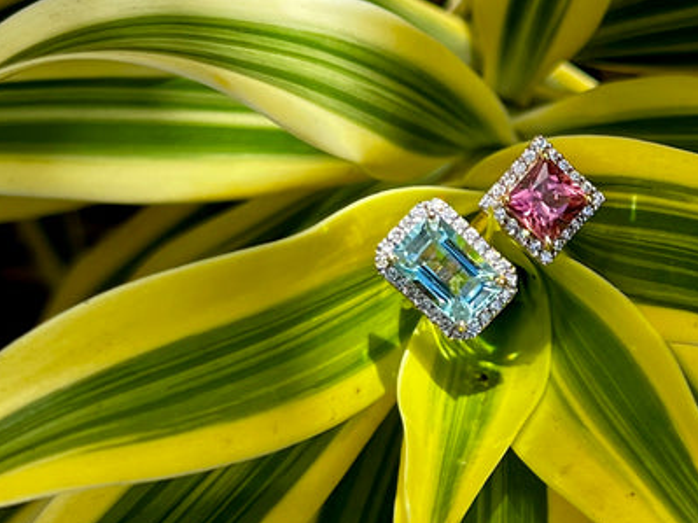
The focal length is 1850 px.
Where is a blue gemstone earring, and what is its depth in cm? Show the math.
Pixel: (446, 270)
Opposite edges: (397, 224), (495, 315)
Apparent span = √((495 − 397)² + (315 − 224)²) = 134 px
Actual span ≈ 1.4 cm
Distance from the camera = focal length × actual span / apparent span = 1850 × 1.4 / 134 = 19.3 cm
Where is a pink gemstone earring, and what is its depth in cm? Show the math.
Pixel: (541, 200)
Opposite edges: (541, 135), (543, 264)
Apparent span = √((543 − 541)² + (264 − 135)²) = 129 px
Actual span ≈ 1.4 cm
Distance from the camera = focal length × actual span / apparent span = 1850 × 1.4 / 129 = 20.1 cm
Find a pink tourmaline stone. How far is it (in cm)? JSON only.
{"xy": [546, 202], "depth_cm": 20.0}
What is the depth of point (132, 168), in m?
0.212
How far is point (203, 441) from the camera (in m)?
0.196
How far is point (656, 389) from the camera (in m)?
0.200
